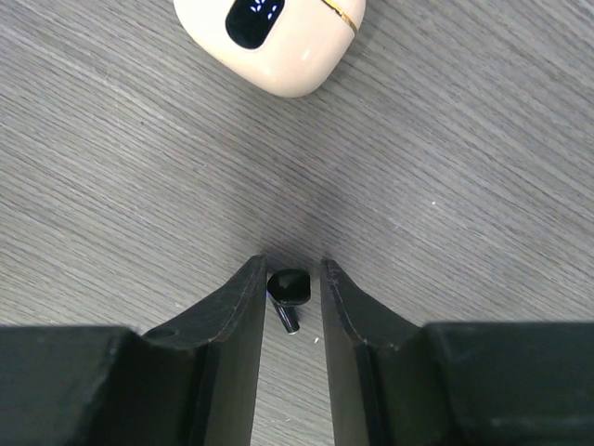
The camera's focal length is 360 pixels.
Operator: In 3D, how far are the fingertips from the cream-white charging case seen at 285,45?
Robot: Distance is 83 mm.
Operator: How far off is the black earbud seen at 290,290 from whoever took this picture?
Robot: Estimated at 149 mm.
